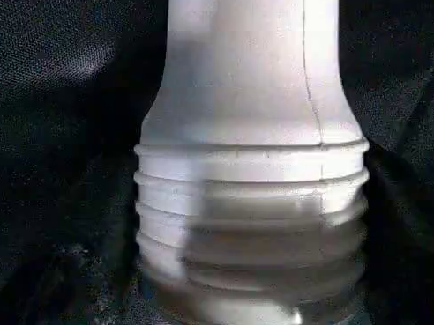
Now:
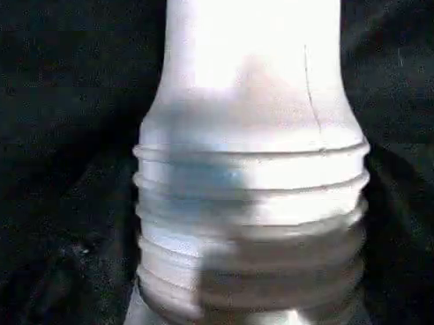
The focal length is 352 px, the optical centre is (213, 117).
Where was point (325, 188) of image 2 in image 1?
moved
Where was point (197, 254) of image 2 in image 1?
moved
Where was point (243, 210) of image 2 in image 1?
moved
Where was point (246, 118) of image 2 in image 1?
moved
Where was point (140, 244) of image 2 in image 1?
moved
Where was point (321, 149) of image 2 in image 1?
moved
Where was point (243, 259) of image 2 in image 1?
moved
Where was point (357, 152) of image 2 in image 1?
on the gripper
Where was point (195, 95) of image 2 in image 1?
moved
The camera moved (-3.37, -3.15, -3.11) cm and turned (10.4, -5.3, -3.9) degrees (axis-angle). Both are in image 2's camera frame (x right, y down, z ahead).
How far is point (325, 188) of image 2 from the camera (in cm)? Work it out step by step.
Match in image 1: it moved, so can't triangulate
Estimated depth ≈ 6.8 cm
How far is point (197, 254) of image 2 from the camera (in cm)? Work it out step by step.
Match in image 1: it moved, so can't triangulate
Estimated depth ≈ 6.6 cm
